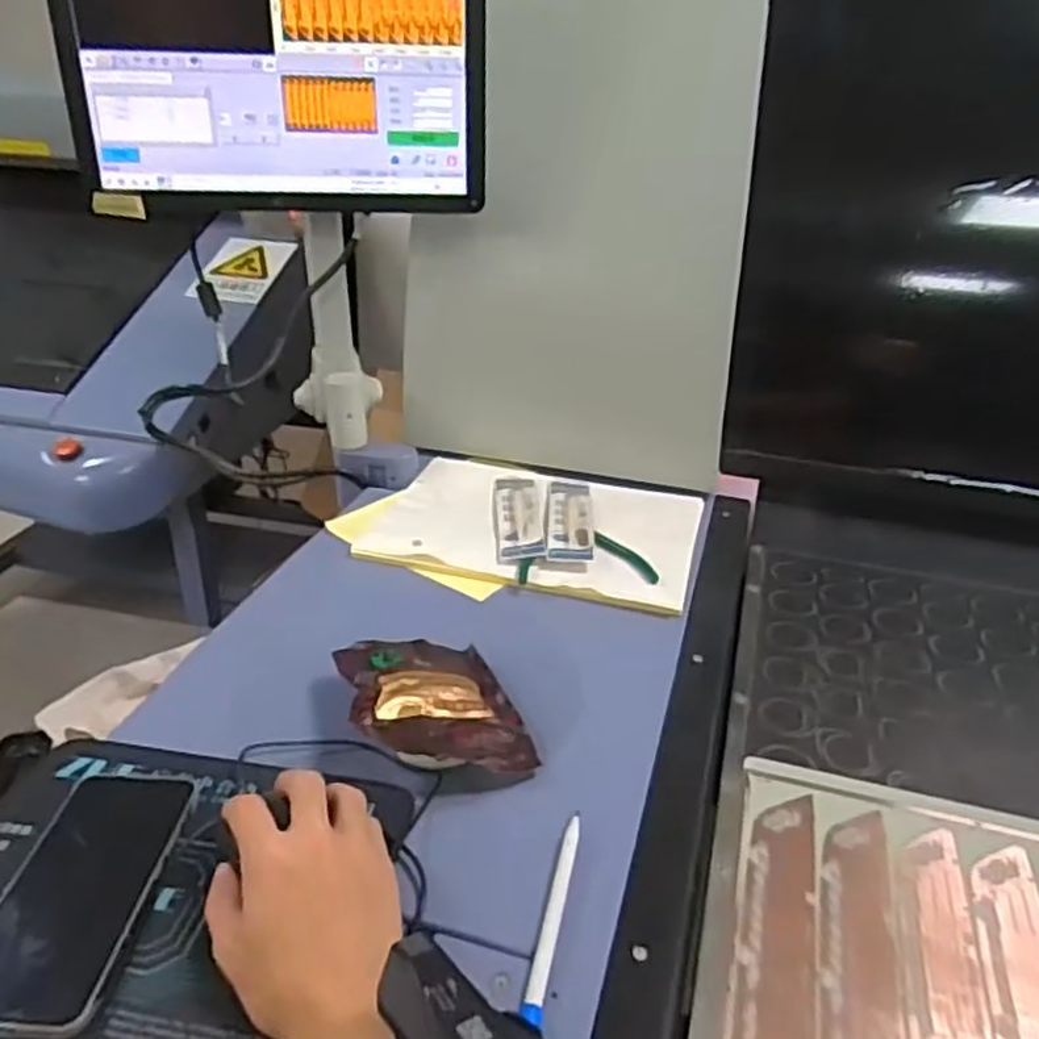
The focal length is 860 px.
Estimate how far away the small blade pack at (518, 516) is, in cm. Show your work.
Endpoints: (512, 478), (517, 563)
Physical span ≈ 8.6 cm
Span in pixels = √((517 − 512)² + (563 − 478)²) = 85 px
Distance from the camera = focal length × physical span / span in pixels = 860 × 8.6 / 85 = 87.0 cm
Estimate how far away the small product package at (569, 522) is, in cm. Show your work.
Endpoints: (569, 482), (569, 563)
Physical span ≈ 8.2 cm
Span in pixels = 563 − 482 = 81 px
Distance from the camera = focal length × physical span / span in pixels = 860 × 8.2 / 81 = 87.1 cm
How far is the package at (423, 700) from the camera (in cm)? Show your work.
Endpoints: (333, 652), (538, 767)
Physical span ≈ 16.8 cm
Span in pixels = √((538 − 333)² + (767 − 652)²) = 235 px
Distance from the camera = focal length × physical span / span in pixels = 860 × 16.8 / 235 = 61.5 cm
